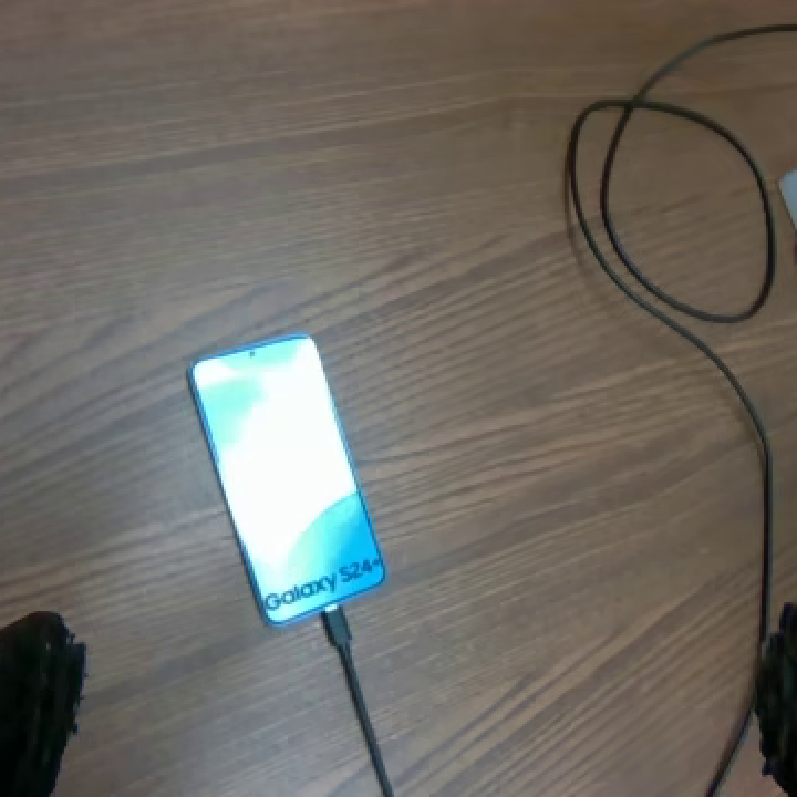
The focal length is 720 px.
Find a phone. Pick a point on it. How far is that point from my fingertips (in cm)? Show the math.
Where the fingertips would meet: at (424, 654), depth ≈ 9.5 cm
Phone: at (264, 401), depth ≈ 42.1 cm
Ahead = object depth - fingertip depth = 42.1 - 9.5 = 32.6 cm
Right of the fingertips ≈ -9.6 cm
Down from the fingertips ≈ -3.3 cm
Distance = sqrt(ahead^2 + right^2 + down^2) = sqrt(32.6^2 + (-9.6)^2 + (-3.3)^2) = 34.1 cm
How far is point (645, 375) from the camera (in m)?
0.534
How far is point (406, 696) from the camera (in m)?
0.428
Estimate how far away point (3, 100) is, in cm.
40.7
